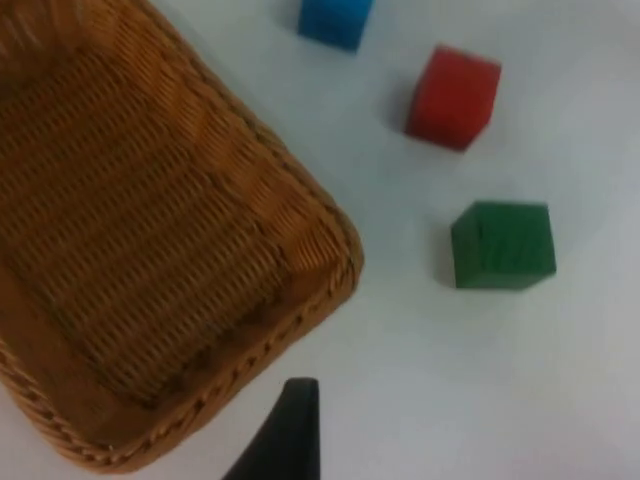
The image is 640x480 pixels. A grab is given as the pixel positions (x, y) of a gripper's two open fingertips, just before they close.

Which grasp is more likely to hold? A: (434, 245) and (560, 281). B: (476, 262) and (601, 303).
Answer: A

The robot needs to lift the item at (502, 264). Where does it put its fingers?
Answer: [[454, 206], [541, 297]]

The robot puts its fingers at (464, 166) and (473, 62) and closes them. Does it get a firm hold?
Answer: Yes

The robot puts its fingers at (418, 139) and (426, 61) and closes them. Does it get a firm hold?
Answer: Yes

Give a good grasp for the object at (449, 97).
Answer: [[401, 92], [495, 121]]

